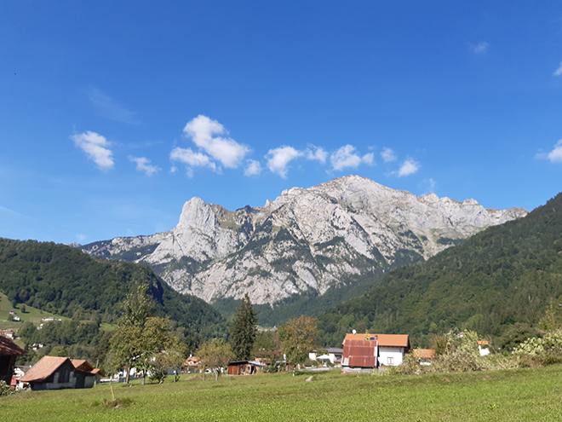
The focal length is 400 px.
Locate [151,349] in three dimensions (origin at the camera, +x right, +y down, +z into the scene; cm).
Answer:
(-2354, 2501, 7200)

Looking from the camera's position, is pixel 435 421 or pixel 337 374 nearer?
pixel 435 421

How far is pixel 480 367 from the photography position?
41906mm

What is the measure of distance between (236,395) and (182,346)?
1901 inches

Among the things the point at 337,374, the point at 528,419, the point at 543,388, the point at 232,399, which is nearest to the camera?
the point at 528,419

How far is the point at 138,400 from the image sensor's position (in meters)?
35.3

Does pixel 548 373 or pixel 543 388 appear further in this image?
pixel 548 373

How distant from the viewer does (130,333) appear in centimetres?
7262

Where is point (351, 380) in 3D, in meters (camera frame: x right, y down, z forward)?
(7.47, 18.03, 42.25)

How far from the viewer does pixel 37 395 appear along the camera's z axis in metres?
52.5

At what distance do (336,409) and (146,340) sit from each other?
184 feet

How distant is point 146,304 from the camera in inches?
3091

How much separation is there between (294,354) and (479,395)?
2058 inches

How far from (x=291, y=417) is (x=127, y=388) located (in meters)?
47.2

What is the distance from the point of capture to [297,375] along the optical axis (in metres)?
66.6

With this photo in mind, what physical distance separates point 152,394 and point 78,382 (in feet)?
158

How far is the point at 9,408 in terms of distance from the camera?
3369cm

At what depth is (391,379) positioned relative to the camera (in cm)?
3766

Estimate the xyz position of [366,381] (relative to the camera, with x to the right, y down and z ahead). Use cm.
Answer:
(840, 1671, 3897)

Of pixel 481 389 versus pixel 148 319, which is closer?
pixel 481 389

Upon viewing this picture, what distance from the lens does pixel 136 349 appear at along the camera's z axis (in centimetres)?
7169

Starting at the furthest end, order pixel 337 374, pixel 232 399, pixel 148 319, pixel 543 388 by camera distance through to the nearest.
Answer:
1. pixel 148 319
2. pixel 337 374
3. pixel 232 399
4. pixel 543 388

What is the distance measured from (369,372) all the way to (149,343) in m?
41.0
